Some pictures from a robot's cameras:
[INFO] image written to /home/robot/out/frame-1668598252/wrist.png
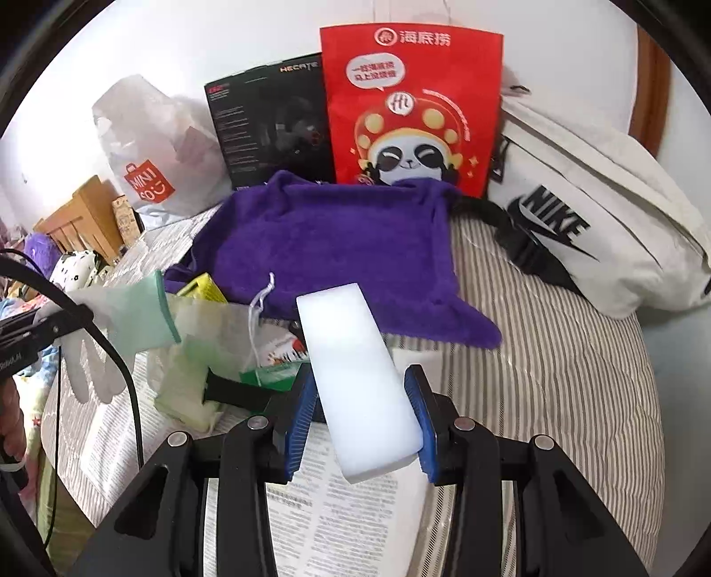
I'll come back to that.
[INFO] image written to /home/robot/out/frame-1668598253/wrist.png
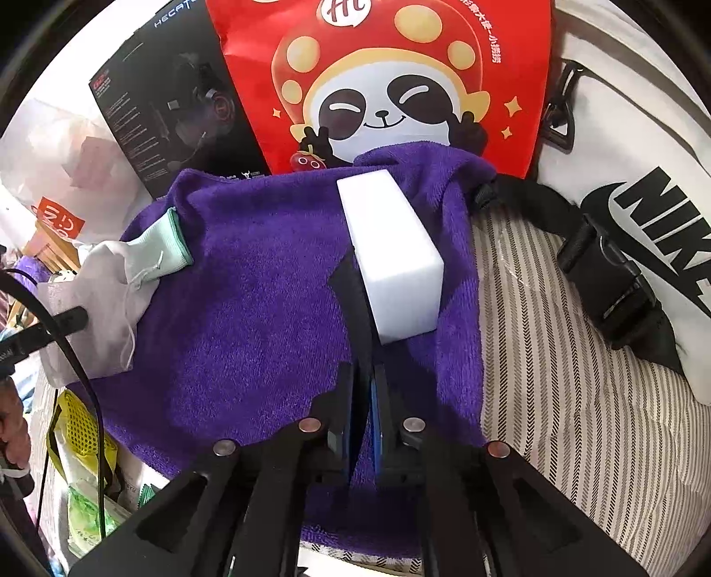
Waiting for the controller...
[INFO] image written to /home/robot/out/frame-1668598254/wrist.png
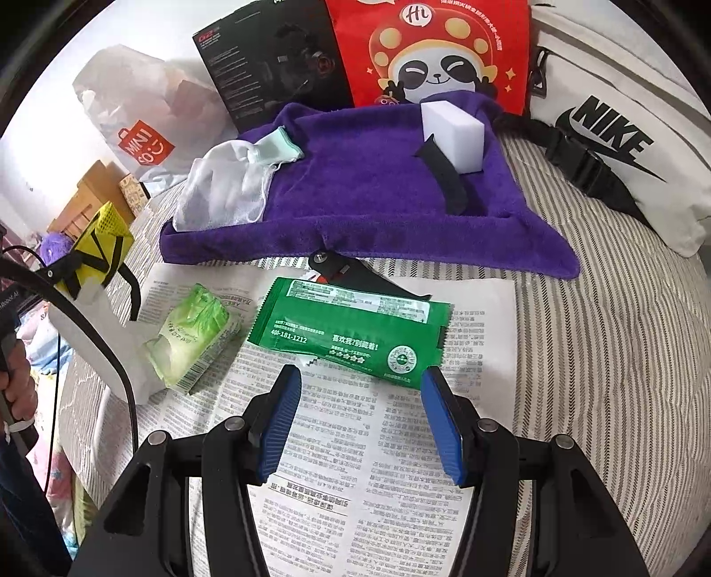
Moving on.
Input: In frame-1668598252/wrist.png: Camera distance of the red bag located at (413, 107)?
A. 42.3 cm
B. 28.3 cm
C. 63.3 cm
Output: B
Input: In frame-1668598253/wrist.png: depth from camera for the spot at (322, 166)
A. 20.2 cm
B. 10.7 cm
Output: A
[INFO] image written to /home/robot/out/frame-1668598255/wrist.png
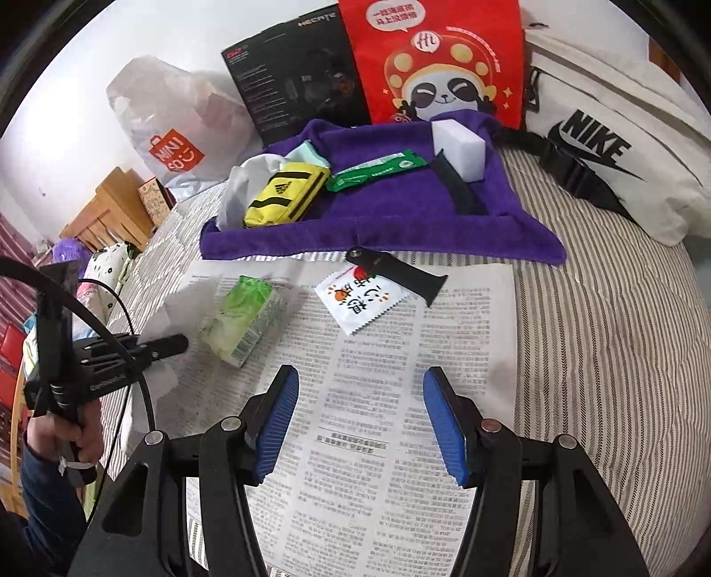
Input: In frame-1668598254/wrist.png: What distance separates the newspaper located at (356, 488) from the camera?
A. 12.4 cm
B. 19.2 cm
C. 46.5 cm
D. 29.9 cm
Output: A
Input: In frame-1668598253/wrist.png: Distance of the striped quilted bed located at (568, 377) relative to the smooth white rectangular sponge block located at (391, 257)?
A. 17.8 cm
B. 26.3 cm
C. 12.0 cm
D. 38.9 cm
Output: C
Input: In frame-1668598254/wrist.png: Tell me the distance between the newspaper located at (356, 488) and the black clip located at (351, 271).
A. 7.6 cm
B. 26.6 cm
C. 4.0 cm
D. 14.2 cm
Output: D
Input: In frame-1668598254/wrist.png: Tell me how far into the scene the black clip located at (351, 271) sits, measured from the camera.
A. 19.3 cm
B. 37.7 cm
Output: A
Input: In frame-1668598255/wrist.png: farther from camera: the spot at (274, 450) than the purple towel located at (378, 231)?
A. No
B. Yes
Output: A
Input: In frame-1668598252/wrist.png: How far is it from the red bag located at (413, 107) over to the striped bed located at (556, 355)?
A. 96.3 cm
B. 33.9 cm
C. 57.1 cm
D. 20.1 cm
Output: B
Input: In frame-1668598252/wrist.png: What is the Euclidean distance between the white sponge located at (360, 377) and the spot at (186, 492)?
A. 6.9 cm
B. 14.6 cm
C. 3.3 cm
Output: A
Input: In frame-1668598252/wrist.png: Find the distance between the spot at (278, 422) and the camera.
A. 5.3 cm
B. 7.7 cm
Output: B
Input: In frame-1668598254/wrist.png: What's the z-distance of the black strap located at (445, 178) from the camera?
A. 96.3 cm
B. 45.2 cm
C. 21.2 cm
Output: C
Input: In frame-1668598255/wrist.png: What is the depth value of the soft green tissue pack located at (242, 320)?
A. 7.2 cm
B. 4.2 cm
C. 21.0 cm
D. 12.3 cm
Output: C
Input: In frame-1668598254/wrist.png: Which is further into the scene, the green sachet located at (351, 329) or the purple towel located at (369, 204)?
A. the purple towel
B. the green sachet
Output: A
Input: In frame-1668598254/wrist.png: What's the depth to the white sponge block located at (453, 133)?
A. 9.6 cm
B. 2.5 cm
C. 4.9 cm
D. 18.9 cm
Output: D
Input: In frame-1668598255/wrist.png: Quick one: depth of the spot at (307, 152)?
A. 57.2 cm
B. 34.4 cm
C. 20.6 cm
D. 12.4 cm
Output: B
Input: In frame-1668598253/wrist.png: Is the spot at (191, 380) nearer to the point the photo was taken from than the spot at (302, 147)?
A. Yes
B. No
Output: A
